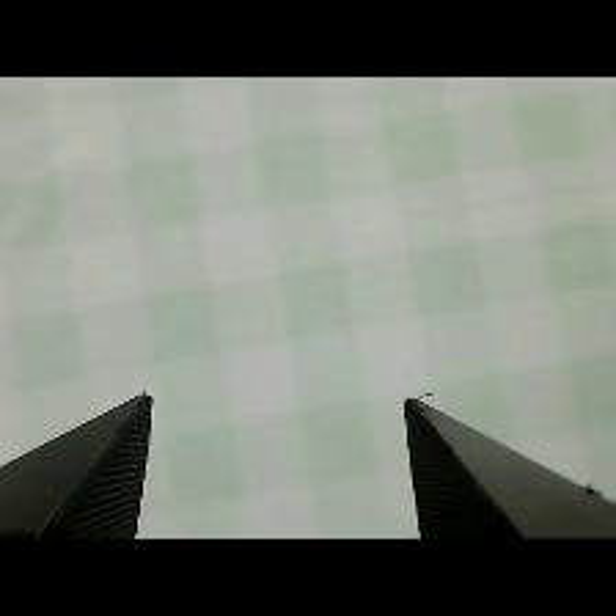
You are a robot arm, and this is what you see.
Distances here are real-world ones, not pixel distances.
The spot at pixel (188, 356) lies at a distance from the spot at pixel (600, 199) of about 263 millimetres.
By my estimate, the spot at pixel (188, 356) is 378 millimetres from the camera.
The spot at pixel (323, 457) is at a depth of 373 millimetres.
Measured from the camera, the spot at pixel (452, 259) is 389 millimetres away.
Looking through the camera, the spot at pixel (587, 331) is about 386 millimetres away.
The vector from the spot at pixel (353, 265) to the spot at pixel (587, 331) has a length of 142 millimetres.
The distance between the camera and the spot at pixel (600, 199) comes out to 396 millimetres.
